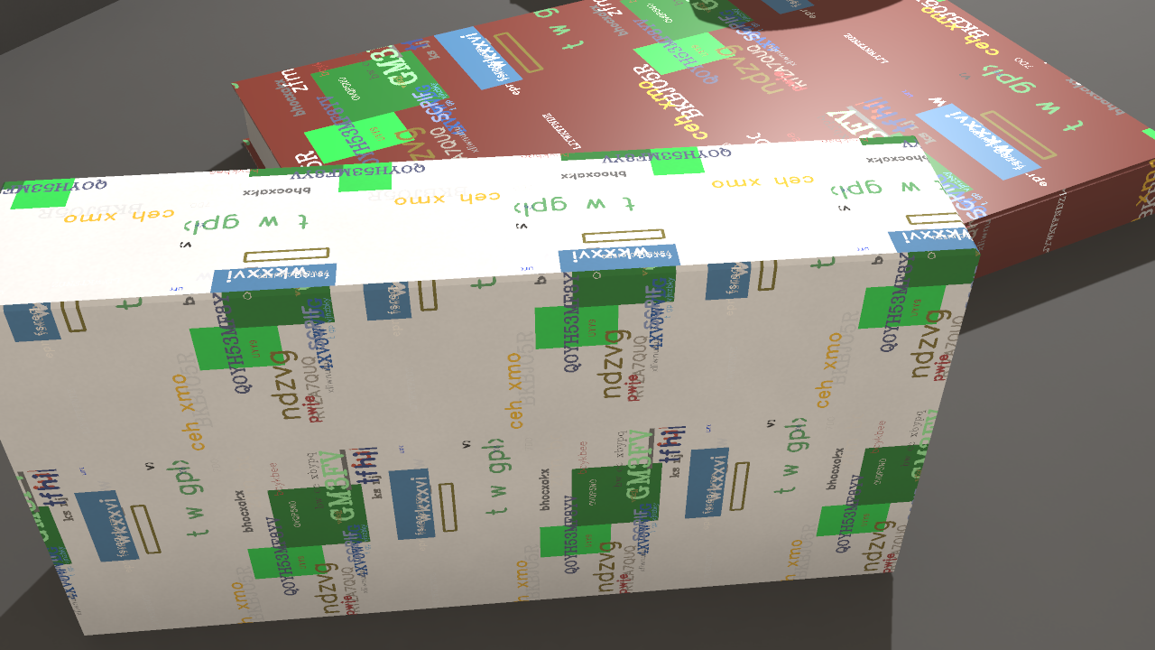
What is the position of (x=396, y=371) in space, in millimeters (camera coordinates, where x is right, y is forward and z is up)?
(-32, 225, -8)

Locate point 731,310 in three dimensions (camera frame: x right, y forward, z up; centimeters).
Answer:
(2.7, 22.3, 0.3)

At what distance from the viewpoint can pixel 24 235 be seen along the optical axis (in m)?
0.222

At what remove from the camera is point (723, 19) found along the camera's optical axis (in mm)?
429

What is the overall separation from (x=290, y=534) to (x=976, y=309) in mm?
200

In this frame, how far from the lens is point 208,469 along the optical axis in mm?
236

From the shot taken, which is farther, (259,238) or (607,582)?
(607,582)

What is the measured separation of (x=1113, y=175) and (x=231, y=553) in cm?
26.4

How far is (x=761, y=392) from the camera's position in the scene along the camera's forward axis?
23.7 cm

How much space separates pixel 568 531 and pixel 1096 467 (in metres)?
0.136

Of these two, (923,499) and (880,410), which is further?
(923,499)

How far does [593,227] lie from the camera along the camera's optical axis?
22.4cm

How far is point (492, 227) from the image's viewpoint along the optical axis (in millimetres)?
224

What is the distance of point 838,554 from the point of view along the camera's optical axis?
0.895 feet

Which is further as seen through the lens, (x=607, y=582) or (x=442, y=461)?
(x=607, y=582)

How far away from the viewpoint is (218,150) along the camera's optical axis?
40.7cm

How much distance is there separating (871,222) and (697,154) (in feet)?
0.121

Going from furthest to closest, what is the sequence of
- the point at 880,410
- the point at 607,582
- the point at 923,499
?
the point at 923,499 → the point at 607,582 → the point at 880,410

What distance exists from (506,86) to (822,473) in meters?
0.190

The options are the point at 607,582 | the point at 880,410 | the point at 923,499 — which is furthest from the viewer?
the point at 923,499

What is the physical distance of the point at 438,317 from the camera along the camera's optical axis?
217mm

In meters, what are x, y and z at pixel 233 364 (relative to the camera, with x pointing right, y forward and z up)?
(-0.060, 0.220, -0.007)

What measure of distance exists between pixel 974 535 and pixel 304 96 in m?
0.236
